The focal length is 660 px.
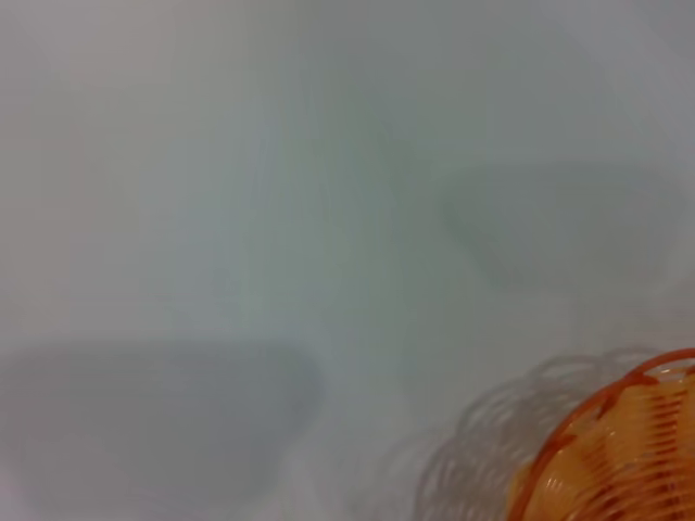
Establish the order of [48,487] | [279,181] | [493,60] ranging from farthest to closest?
[493,60] → [279,181] → [48,487]

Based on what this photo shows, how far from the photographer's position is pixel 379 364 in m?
0.232

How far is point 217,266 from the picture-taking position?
23.5 centimetres

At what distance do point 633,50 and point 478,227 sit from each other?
0.136 meters

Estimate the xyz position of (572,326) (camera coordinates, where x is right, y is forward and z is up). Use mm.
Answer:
(88, 252, -24)

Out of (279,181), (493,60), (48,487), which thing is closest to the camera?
(48,487)

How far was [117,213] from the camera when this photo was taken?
0.236 m

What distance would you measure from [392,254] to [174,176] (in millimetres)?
87

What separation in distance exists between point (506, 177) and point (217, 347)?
13.8 centimetres

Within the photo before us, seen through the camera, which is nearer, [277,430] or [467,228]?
[277,430]

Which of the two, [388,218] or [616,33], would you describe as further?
[616,33]

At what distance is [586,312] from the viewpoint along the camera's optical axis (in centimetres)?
25.6

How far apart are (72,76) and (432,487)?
0.200 m

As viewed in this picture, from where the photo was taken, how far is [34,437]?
0.201 metres

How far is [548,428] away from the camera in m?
0.233

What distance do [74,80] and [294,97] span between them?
0.084 m

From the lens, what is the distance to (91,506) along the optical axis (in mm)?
196

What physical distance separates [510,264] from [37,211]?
17.4cm

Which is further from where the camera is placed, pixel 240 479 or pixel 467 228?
pixel 467 228

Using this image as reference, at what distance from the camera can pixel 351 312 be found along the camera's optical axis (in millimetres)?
238

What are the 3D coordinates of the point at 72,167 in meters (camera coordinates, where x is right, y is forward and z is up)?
(-0.096, 0.239, 0.034)

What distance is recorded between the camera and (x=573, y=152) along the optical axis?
0.288 metres

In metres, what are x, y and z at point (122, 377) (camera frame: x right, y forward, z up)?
(-0.070, 0.213, -0.036)
